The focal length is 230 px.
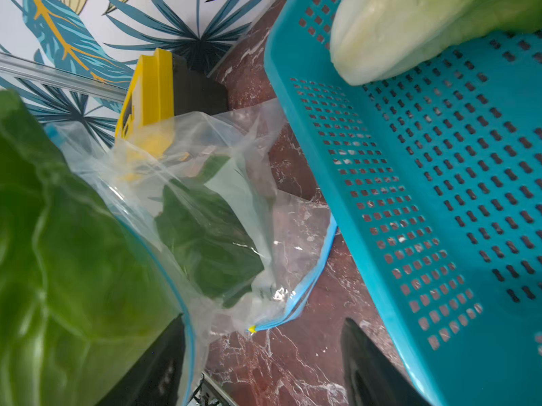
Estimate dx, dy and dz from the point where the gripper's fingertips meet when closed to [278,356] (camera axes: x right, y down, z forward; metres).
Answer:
(0.016, 0.187, 0.285)

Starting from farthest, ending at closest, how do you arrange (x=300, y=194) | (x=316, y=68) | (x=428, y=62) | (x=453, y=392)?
(x=300, y=194)
(x=316, y=68)
(x=428, y=62)
(x=453, y=392)

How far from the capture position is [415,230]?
0.679 ft

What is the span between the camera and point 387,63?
8.00 inches

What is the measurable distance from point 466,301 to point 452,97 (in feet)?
0.55

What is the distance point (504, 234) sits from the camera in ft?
0.63

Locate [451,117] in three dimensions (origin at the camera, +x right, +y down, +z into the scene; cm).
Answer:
(16.6, -7.4, 21.9)

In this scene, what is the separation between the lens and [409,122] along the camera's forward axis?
0.803ft

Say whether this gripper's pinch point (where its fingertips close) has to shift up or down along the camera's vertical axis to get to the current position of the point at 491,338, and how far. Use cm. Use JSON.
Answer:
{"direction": "down", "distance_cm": 4.2}

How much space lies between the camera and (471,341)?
0.549 feet

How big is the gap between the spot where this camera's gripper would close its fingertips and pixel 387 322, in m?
0.10

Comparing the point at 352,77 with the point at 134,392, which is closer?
the point at 134,392

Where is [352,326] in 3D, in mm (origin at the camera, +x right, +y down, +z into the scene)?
(30, 43, 88)

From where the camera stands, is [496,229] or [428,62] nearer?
[496,229]

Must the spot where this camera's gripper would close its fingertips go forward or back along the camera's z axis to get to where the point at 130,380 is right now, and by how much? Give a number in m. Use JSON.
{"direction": "back", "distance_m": 0.032}

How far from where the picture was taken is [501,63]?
195mm

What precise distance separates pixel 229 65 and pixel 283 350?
550 mm

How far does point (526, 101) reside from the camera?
185 millimetres

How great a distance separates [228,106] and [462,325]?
19.92 inches

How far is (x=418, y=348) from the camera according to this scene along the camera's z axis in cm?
14.7

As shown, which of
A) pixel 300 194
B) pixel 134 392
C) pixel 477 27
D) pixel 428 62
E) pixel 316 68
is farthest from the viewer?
pixel 300 194

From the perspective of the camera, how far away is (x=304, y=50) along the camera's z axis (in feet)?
0.86

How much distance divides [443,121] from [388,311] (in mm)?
176

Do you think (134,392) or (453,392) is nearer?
(134,392)

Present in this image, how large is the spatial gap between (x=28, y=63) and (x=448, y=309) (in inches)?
36.11

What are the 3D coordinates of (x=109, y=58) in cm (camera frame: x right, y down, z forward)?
(-41.0, -34.2, 55.3)

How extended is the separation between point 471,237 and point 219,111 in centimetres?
45.6
